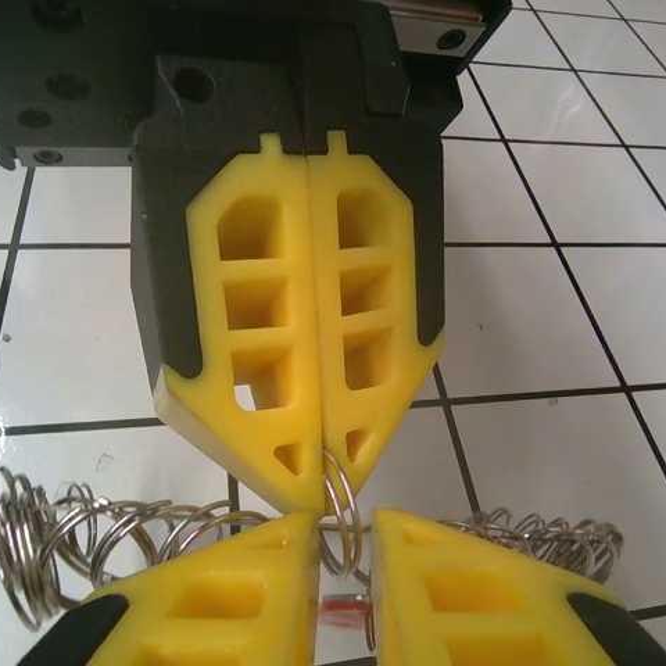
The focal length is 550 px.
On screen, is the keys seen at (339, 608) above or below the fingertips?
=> below
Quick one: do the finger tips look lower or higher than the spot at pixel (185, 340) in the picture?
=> lower
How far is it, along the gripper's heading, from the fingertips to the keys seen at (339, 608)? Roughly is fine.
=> approximately 7 cm
